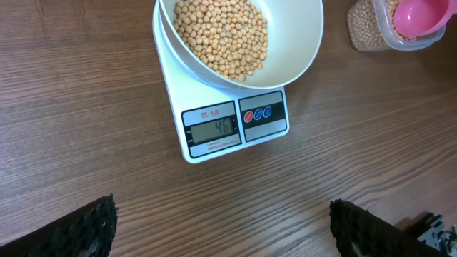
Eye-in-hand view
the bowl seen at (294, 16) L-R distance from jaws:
Right: 7.4 cm
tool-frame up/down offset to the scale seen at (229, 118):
Down: 3.9 cm
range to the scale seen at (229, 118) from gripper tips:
18.8 cm
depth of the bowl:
26.0 cm
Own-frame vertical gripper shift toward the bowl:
Up
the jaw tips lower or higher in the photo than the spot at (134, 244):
Higher
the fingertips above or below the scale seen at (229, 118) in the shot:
Below
